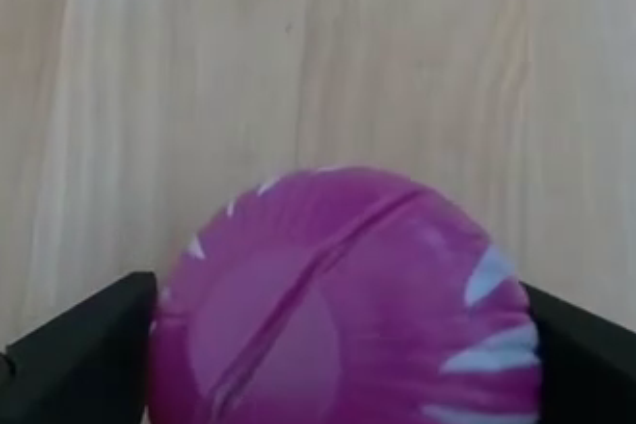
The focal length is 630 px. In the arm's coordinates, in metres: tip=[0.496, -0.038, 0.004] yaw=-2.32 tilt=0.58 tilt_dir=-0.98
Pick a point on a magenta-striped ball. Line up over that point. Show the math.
Magenta-striped ball: pixel (338, 355)
Spot straight below the gripper: (318, 305)
Gap right in the picture ≈ -0.005 m, after correcting for the viewing angle (in raw pixels, the point is right of the landing spot)
Gap up in the picture ≈ -0.008 m
Picture right, in the arm's axes = (cos(yaw), sin(yaw)) = (cos(-2.32), sin(-2.32)) = (-0.681, -0.732)
Picture up, in the arm's axes = (-sin(yaw), cos(yaw)) = (0.732, -0.681)
Move = gap right × picture right + gap up × picture up = -0.005 × (-0.681, -0.732) + (-0.008) × (0.732, -0.681) = (-0.002, 0.009) m
Target = tip + move = (0.496, -0.038) + (-0.002, 0.009) = (0.494, -0.029) m
Distance to move = √((-0.002)² + 0.009²) = 0.009 m
Lined up before moving (within 0.02 m)? 0.009 < 0.02, so yes
